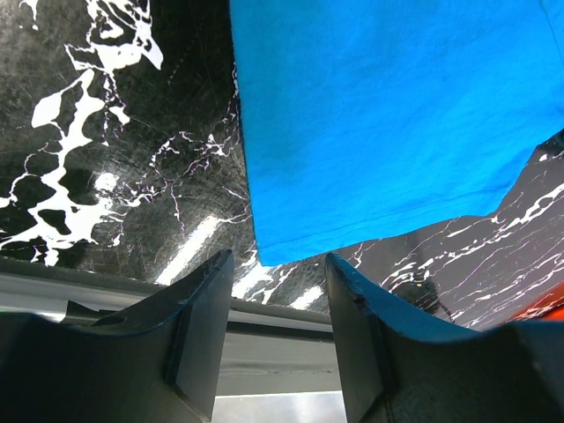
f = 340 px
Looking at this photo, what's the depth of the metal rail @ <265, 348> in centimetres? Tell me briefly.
That's 31.3 cm.
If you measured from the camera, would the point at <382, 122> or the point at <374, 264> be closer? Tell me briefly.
The point at <382, 122> sits closer.
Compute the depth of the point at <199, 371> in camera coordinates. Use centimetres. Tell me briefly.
Roughly 9.3 cm from the viewpoint.
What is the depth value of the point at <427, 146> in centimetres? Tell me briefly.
The point at <427, 146> sits about 17.8 cm away.
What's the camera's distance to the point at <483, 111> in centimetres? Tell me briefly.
The camera is 17.0 cm from the point at <483, 111>.
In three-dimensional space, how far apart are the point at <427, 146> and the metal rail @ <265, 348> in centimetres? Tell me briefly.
approx 22.6 cm
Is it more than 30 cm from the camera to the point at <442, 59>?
No.
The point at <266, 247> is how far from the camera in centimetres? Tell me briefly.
Estimated at 20.1 cm.
